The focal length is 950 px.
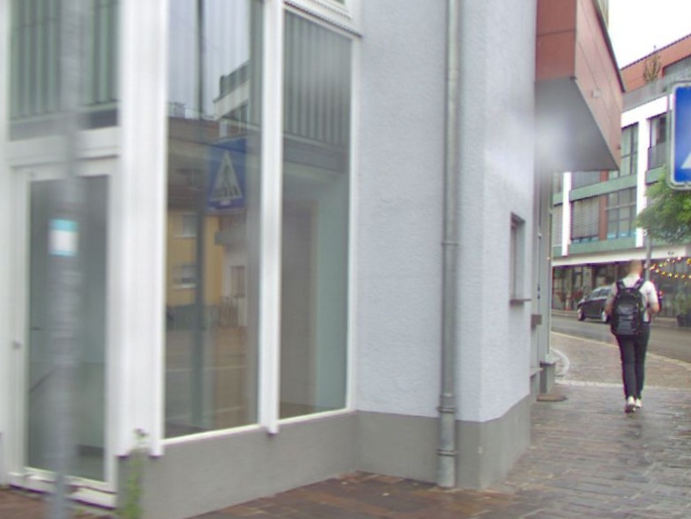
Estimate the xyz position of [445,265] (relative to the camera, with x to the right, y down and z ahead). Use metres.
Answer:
(0.72, 0.05, 7.38)

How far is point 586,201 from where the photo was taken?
175 ft

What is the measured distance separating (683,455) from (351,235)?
3.43 meters

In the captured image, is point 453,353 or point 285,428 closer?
point 285,428

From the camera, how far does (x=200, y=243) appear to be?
871cm

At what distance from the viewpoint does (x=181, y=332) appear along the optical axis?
879 centimetres

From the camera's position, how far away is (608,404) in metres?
12.6

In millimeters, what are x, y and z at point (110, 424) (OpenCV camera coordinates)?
(-1431, 968, 5624)

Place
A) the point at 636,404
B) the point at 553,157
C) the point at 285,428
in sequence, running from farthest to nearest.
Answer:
the point at 553,157, the point at 636,404, the point at 285,428

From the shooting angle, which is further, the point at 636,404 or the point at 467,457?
the point at 636,404

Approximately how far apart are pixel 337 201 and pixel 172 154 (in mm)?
1978

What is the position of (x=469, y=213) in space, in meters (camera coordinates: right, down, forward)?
(0.89, -0.32, 7.36)

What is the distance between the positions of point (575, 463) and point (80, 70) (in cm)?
684

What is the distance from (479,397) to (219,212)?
286 cm

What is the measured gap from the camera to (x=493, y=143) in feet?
24.3

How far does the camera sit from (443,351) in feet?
24.3

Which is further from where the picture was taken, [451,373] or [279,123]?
[279,123]

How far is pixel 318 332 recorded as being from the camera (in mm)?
7990

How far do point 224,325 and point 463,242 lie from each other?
2.34 metres

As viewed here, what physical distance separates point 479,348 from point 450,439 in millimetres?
681

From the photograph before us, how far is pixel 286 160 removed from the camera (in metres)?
8.14

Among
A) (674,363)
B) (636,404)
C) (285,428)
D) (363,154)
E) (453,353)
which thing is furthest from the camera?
(674,363)

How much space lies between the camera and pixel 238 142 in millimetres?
6544
